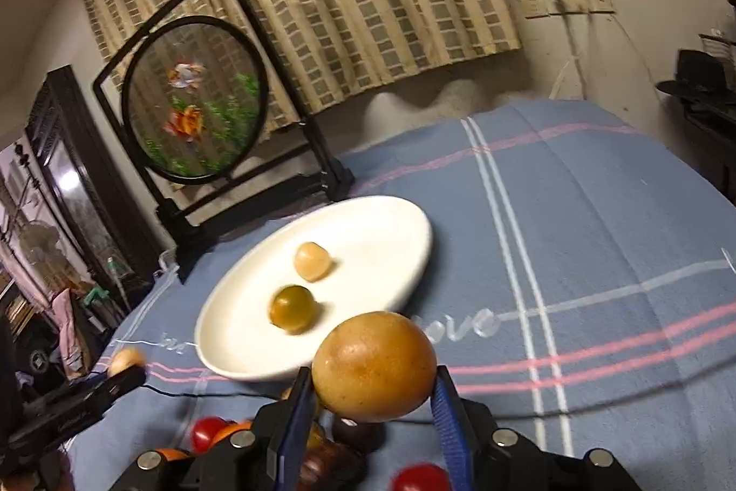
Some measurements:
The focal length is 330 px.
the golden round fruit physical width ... 43 millimeters
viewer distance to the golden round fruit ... 102 millimeters
